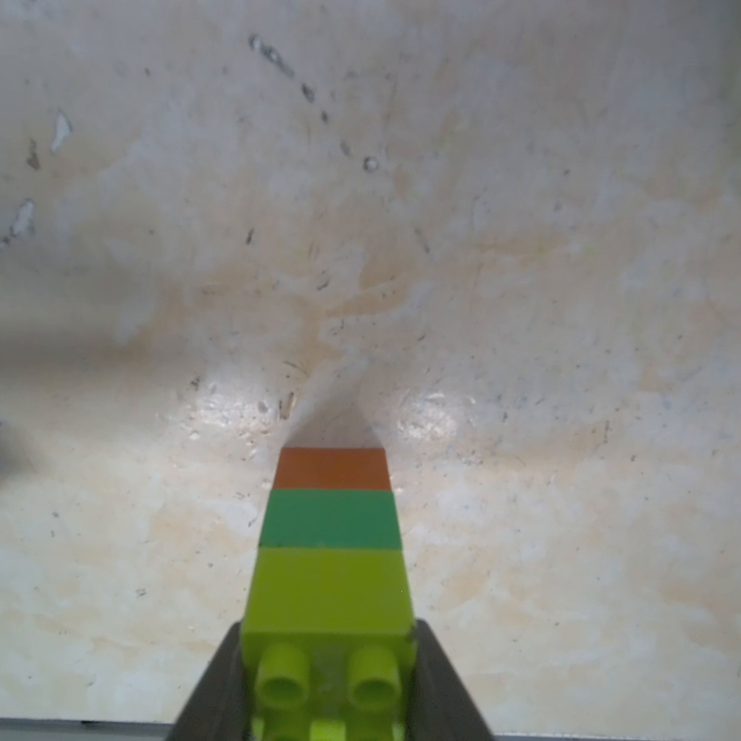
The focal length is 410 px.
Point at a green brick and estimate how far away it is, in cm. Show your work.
Position in the image: (313, 518)
Edge pixels: (264, 517), (397, 520)
Span in the image = sqrt((397 - 264)^2 + (520 - 517)^2) = 133 px
Real span ≈ 2.8 cm
Distance = focal length * real span / span in the image = 410 * 2.8 / 133 = 8.6 cm
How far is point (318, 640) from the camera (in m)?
0.067
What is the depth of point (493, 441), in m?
0.113
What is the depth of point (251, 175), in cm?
8.6
